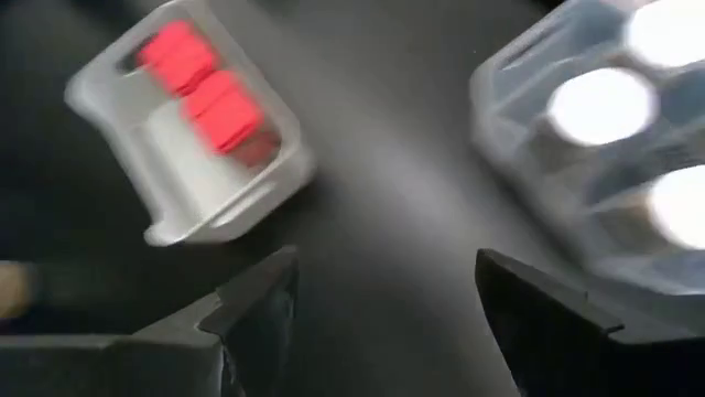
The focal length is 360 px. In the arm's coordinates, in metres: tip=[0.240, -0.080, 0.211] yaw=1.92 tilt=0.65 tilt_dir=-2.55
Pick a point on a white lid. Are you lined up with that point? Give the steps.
White lid: at (603, 105)
Where the gripper would land if lowered straight down: (413, 285)
Offset right in the image: about 0.123 m
Offset up in the image: about 0.103 m
Image right, in the arm's axes = (cos(yaw), sin(yaw)) = (cos(1.92), sin(1.92)) = (-0.342, 0.940)
Image up, in the arm's axes = (-sin(yaw), cos(yaw)) = (-0.940, -0.342)
Move = offset right * image right + offset up * image up = 0.123 * (-0.342, 0.940) + 0.103 * (-0.940, -0.342) = (-0.139, 0.080) m
Target = tip + move = (0.240, -0.080) + (-0.139, 0.080) = (0.101, 0.000) m
Distance to move = sqrt((-0.139)^2 + 0.080^2) = 0.160 m
Lined up (within 0.02 m)? 0.160 >= 0.02, so no
